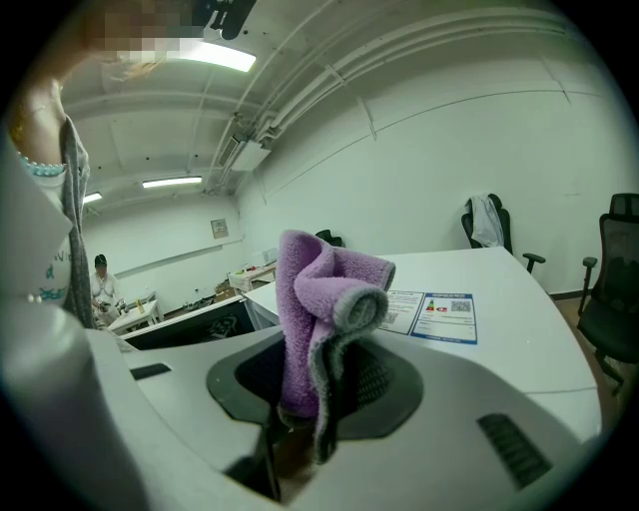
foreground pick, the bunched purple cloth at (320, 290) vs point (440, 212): bunched purple cloth at (320, 290)
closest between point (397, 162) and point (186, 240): point (397, 162)
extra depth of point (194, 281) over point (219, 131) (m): 1.37
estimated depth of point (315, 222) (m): 2.41
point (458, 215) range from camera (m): 1.16
